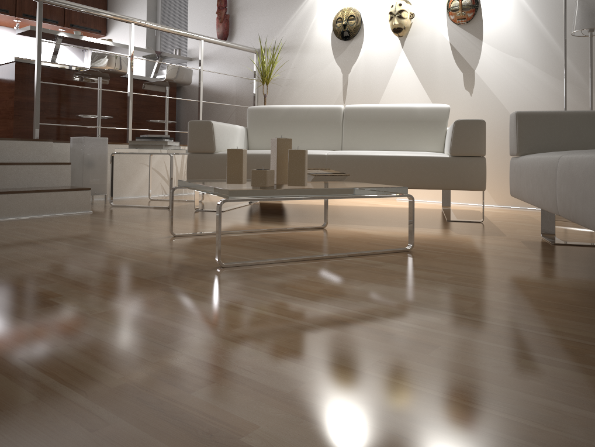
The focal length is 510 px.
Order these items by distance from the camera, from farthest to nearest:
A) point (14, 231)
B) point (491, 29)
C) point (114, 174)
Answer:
point (114, 174)
point (491, 29)
point (14, 231)

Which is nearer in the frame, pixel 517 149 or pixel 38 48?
pixel 517 149

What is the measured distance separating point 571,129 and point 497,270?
887 mm

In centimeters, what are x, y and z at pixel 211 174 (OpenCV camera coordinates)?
(-53, -30, 314)

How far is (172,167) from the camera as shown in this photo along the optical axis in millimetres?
3437

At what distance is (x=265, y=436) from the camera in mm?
712

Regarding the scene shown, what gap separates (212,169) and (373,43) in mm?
2145

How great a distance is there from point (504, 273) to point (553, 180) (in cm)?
33

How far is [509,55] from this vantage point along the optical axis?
369cm

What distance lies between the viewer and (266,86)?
5.21 metres

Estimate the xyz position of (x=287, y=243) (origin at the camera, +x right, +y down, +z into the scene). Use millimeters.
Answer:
(-43, 78, 2172)

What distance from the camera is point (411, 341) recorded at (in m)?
1.06

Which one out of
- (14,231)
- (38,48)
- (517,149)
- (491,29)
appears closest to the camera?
(517,149)

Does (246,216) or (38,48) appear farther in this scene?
(38,48)

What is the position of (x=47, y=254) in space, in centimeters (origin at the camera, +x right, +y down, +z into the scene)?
(-89, 11, 186)

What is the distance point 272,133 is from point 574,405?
305 centimetres

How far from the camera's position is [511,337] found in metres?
1.09

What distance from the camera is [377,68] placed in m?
4.38

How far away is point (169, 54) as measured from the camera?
5.65 m

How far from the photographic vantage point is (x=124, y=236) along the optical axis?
2292 millimetres

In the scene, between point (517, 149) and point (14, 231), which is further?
point (14, 231)

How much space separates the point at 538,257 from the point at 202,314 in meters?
1.33

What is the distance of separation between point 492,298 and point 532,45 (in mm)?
2915
